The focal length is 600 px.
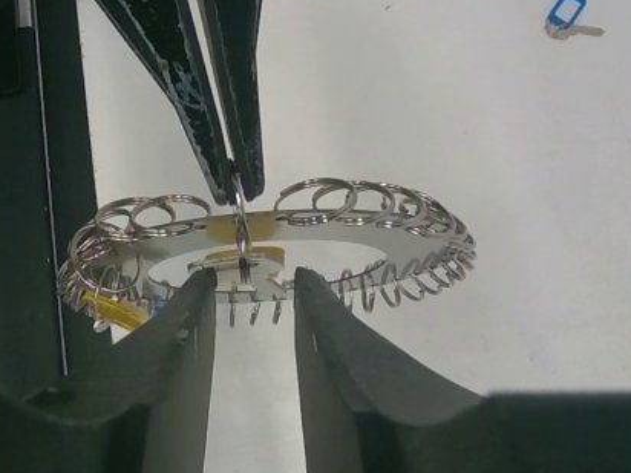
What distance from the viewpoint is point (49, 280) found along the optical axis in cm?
41.8

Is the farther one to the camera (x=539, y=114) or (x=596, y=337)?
(x=539, y=114)

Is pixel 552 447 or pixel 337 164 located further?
pixel 337 164

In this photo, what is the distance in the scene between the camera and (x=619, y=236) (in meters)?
0.501

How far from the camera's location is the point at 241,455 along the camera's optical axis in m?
0.409

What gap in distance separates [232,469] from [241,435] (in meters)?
0.022

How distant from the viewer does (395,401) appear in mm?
75

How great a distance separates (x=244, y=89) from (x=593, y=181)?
0.451 metres

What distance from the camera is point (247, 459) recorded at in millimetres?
408

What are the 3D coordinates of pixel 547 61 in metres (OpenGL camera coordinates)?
(0.204, 0.155, -0.542)

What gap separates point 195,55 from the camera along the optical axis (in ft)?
0.420

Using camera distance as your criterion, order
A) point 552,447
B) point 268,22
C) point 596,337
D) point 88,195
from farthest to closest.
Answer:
point 268,22
point 596,337
point 88,195
point 552,447

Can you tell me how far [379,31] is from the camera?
0.526 meters

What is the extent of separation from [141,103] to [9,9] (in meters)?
0.137

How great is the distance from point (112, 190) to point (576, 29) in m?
0.435

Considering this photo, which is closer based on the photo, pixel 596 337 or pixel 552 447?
pixel 552 447

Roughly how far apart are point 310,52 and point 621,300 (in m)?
0.318

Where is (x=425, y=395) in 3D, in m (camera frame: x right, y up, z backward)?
(0.014, -0.020, -0.078)

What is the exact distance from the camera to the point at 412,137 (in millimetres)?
500

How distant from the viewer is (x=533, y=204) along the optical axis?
0.498 meters

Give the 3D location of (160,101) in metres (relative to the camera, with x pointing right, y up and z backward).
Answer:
(-0.127, 0.110, -0.475)

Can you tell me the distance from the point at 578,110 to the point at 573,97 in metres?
0.014

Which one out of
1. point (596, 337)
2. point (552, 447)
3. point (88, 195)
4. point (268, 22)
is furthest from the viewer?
point (268, 22)
